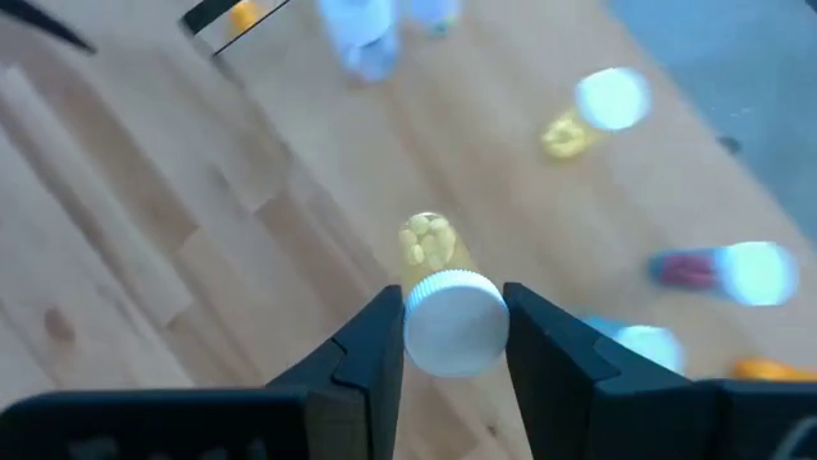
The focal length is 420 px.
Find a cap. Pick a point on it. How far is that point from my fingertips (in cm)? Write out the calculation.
Where the fingertips would meet: pixel (456, 301), depth: about 10.9 cm
Cap: pixel (756, 262), depth: about 17.0 cm
Ahead = object depth - fingertip depth = 17.0 - 10.9 = 6.1 cm
Right of the fingertips: about 13.0 cm
Down from the fingertips: about -0.5 cm
Distance = sqrt(ahead^2 + right^2 + down^2) = sqrt(6.1^2 + 13.0^2 + (-0.5)^2) = 14.4 cm
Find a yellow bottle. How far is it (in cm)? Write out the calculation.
Pixel: (455, 330)
Edge pixels: (405, 296), (498, 291)
Apparent size = sqrt((498 - 405)^2 + (296 - 291)^2) = 93 px
Physical size: about 2.1 cm
Distance from the camera = focal length * physical size / apparent size = 420 * 2.1 / 93 = 9.5 cm
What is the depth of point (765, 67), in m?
1.171
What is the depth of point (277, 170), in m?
0.382
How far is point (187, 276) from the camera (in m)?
0.372
